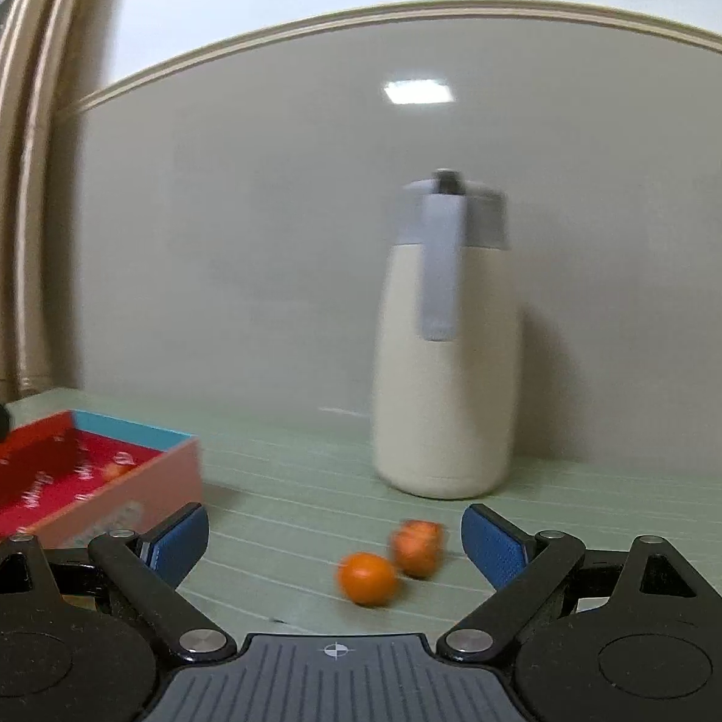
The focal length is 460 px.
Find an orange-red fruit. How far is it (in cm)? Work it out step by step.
Location: (416, 544)
Endpoints: (412, 577), (419, 520)
Size in pixels = √((419 - 412)² + (577 - 520)²) = 57 px
Actual size ≈ 3.6 cm
Distance = focal length · actual size / size in pixels = 460 · 3.6 / 57 = 29.1 cm
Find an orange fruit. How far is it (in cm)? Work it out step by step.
Location: (365, 576)
Endpoints: (336, 579), (397, 579)
Size in pixels = 397 - 336 = 61 px
Actual size ≈ 3.4 cm
Distance = focal length · actual size / size in pixels = 460 · 3.4 / 61 = 25.6 cm
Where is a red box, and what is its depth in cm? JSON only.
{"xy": [41, 483], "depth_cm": 36.1}
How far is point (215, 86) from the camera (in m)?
0.530
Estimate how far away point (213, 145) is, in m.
0.551
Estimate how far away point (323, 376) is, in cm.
56.2
